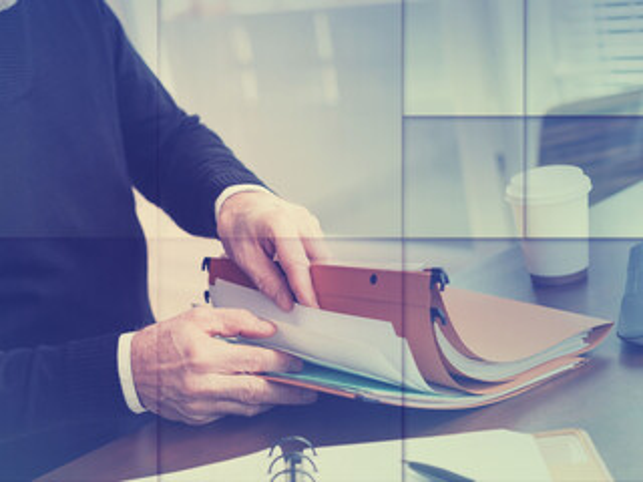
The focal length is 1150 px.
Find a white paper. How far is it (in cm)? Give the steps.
Position in the image: (330, 338)
Edge pixels: (211, 292), (433, 390)
Apparent span = √((433 − 211)² + (390 − 292)²) = 243 px
True span ≈ 20.6 cm
Depth = focal length × true span / apparent span = 1150 × 20.6 / 243 = 97.5 cm
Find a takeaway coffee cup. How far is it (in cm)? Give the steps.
Position in the image: (553, 221)
Edge pixels: (545, 167), (561, 284)
Apparent span = √((561 − 545)² + (284 − 167)²) = 118 px
True span ≈ 12.3 cm
Depth = focal length × true span / apparent span = 1150 × 12.3 / 118 = 119.9 cm
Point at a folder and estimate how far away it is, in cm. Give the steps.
Position in the image: (414, 338)
Edge pixels: (213, 302), (583, 358)
Apparent span = √((583 − 213)² + (358 − 302)²) = 374 px
True span ≈ 31.5 cm
Depth = focal length × true span / apparent span = 1150 × 31.5 / 374 = 96.9 cm
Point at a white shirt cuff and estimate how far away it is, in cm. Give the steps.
Position in the image: (127, 374)
Edge pixels: (121, 336), (135, 412)
Apparent span = √((135 − 121)² + (412 − 336)²) = 77 px
True span ≈ 7.4 cm
Depth = focal length × true span / apparent span = 1150 × 7.4 / 77 = 110.5 cm
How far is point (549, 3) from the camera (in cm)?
123.5
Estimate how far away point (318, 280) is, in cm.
102.2
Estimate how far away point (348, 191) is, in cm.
121.6
